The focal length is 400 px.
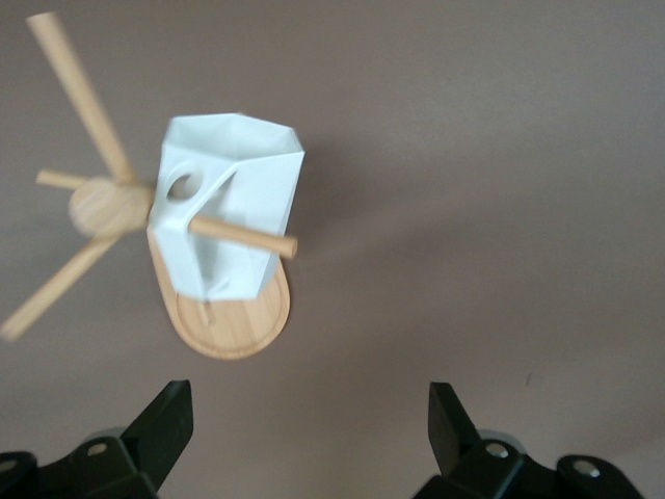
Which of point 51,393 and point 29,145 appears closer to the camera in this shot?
point 29,145

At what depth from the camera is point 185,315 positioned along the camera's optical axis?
1.494ft

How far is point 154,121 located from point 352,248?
264 mm

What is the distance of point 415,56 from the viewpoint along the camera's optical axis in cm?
47.3

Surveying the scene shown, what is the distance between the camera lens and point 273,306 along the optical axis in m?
0.471

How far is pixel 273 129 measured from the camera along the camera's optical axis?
0.236 meters

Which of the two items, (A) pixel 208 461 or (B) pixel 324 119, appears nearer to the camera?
(B) pixel 324 119

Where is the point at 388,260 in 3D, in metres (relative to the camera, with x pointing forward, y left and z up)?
(0.501, -0.065, -0.008)

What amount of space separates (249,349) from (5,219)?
0.293 meters

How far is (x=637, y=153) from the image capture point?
543mm

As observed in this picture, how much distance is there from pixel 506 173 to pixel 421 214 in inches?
4.95

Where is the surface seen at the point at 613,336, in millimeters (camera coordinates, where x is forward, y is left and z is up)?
(575, -401, -119)

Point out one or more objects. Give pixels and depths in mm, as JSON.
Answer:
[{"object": "peg", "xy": [248, 239], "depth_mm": 194}, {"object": "cup", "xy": [239, 187], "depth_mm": 215}]

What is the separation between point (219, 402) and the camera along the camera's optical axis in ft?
1.599

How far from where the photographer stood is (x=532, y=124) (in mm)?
511

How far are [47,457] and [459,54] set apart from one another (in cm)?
67.7

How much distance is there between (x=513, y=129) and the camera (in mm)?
507

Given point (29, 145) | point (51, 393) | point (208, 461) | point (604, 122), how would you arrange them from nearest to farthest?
1. point (29, 145)
2. point (51, 393)
3. point (208, 461)
4. point (604, 122)
